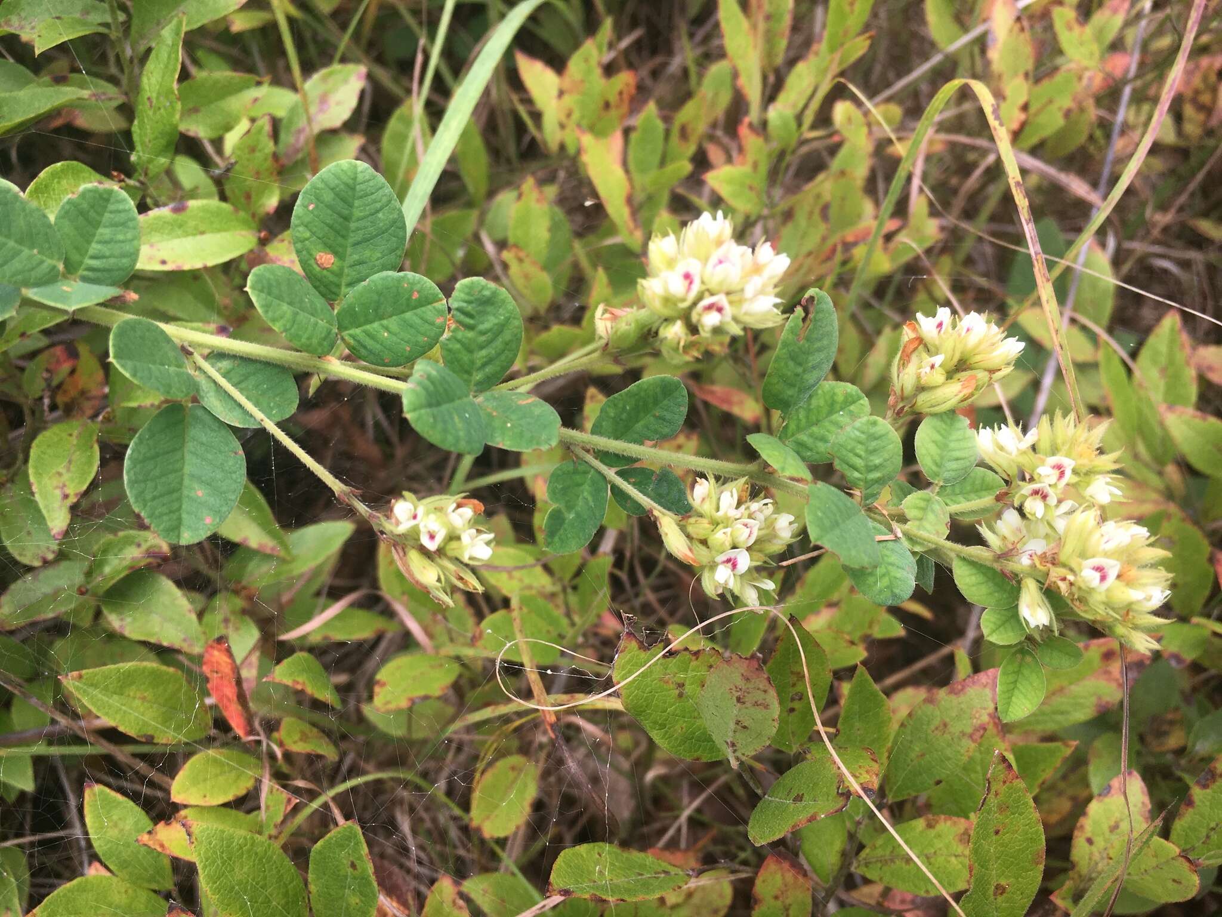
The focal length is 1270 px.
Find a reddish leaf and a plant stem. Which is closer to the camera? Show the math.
Reddish leaf: at (227, 686), depth ≈ 30.1 cm
Plant stem: at (253, 350), depth ≈ 25.9 cm
Compare the depths: 25.9 < 30.1
Closer to the camera: plant stem
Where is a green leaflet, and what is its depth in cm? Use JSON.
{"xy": [158, 102], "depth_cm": 30.3}
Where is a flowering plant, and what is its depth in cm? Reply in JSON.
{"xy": [1072, 529], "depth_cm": 24.5}
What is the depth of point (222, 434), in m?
0.259
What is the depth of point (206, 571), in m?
0.325
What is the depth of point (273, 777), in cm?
31.4
